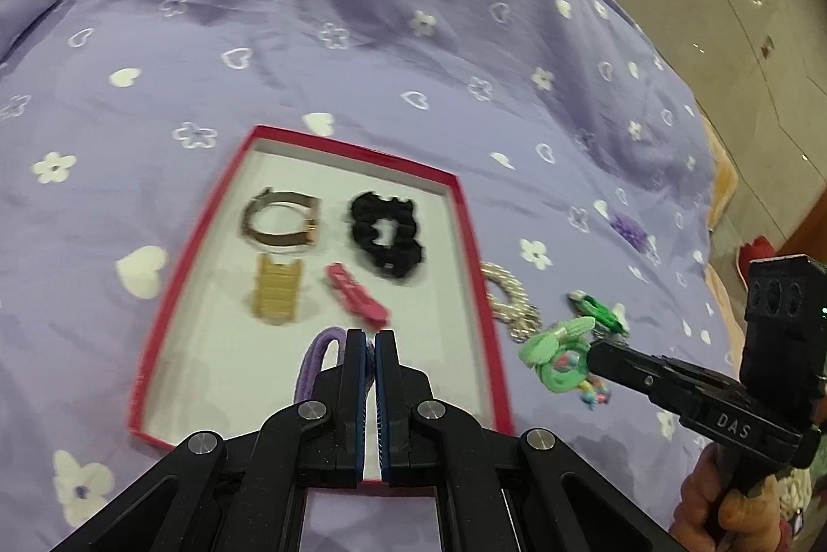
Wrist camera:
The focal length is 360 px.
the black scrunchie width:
2.1 in
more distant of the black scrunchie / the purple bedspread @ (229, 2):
the purple bedspread
